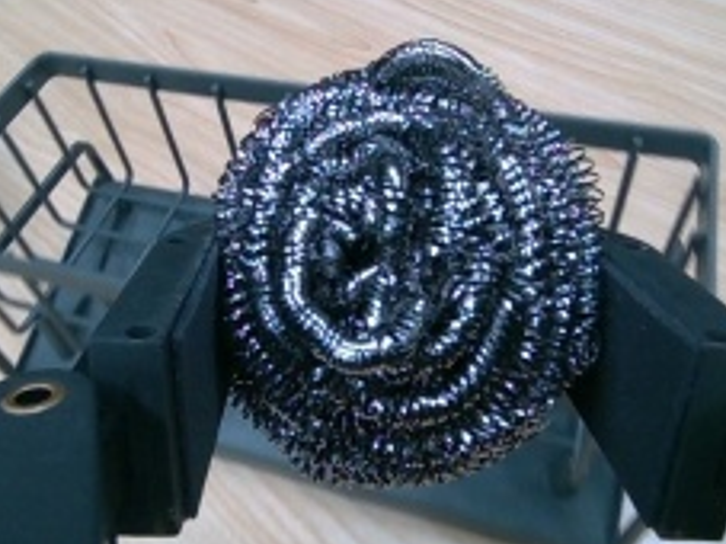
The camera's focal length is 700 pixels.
[INFO] farther from lens, point (30, 177) or the shiny steel-wool scourer @ (407, 286): point (30, 177)
[INFO] farther from lens, point (107, 248) or point (190, 107): point (190, 107)
[INFO] farther from lens, point (231, 190) or point (11, 187): point (11, 187)
